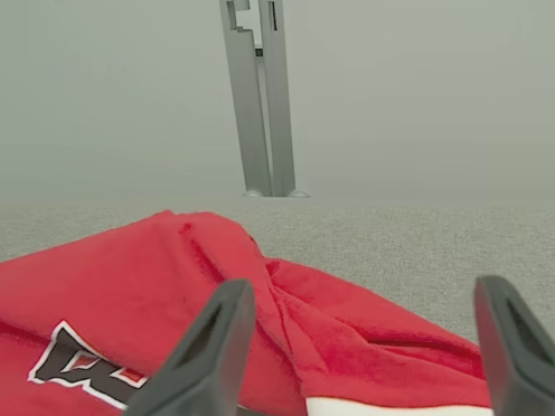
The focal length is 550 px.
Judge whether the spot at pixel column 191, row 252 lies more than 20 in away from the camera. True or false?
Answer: False.
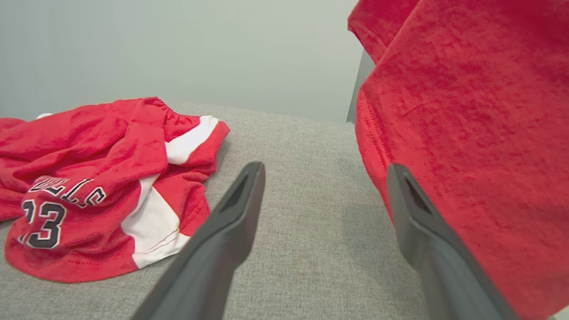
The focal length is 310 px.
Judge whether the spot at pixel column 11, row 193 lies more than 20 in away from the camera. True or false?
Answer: False.
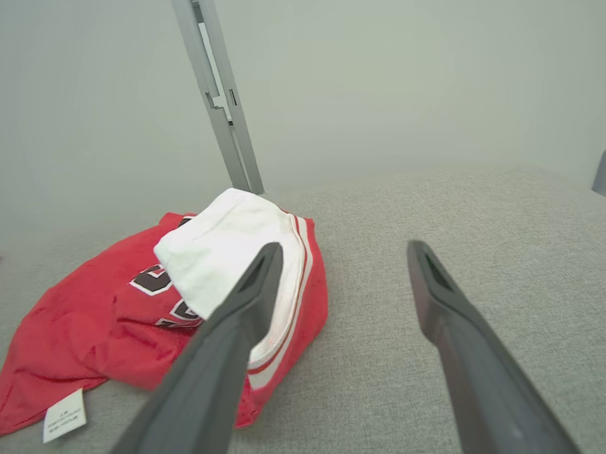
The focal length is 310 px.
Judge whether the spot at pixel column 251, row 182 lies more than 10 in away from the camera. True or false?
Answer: True.
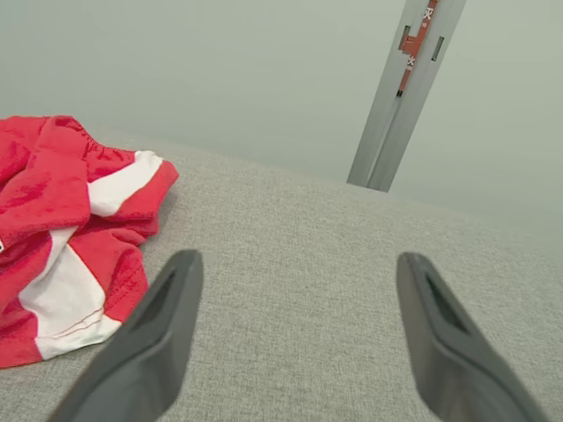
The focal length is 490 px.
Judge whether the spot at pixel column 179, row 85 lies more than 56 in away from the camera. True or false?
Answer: False.
